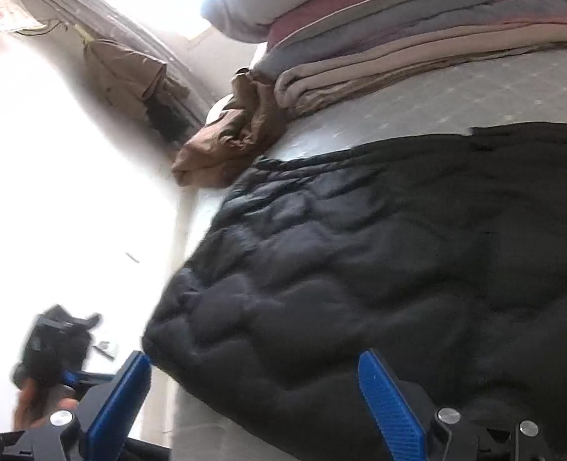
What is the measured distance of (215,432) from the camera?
289 millimetres

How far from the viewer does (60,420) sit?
58 millimetres

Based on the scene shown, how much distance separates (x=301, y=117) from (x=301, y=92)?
72 millimetres

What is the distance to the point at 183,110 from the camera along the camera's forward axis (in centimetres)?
179.6

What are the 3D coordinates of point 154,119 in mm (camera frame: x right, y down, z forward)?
(-794, -729, 1765)

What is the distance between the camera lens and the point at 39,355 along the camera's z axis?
0.804 ft

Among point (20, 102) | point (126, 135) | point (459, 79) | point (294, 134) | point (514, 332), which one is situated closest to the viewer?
point (514, 332)

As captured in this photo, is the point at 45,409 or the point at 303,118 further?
the point at 303,118

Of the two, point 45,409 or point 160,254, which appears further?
point 160,254

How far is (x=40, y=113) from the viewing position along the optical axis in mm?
1156

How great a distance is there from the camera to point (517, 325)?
0.184m

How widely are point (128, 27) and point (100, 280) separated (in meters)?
1.679

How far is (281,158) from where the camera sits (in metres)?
0.663

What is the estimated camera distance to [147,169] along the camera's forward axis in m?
1.676

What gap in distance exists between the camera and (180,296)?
1.131 feet

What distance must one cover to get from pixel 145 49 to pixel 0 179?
129.6 cm

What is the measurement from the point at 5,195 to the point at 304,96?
3.784 feet

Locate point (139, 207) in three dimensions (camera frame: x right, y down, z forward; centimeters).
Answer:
(-74.1, -13.7, 148.8)

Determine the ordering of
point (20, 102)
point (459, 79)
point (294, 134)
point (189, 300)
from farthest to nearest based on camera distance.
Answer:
1. point (20, 102)
2. point (294, 134)
3. point (459, 79)
4. point (189, 300)

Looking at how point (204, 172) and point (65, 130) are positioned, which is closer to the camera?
point (204, 172)

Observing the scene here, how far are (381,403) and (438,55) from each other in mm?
630

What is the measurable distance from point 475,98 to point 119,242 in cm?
140.2

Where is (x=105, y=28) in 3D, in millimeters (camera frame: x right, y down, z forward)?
(-1112, -1407, 1490)
